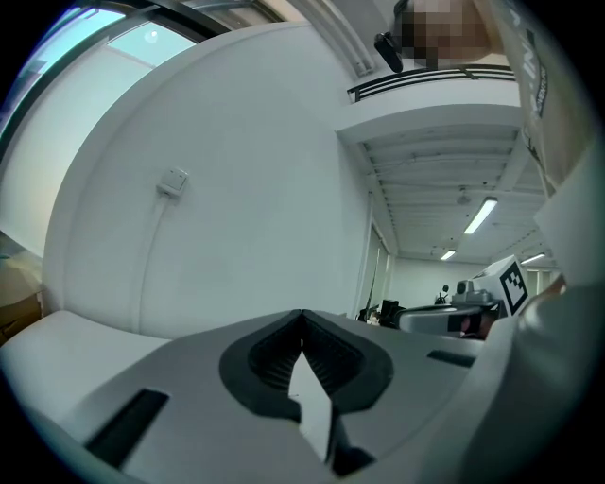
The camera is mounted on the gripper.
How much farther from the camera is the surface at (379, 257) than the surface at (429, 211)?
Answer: Around 1.13m.
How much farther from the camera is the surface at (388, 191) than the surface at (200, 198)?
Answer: Around 1.57m.
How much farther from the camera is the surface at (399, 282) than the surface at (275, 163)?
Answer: Around 3.32m.
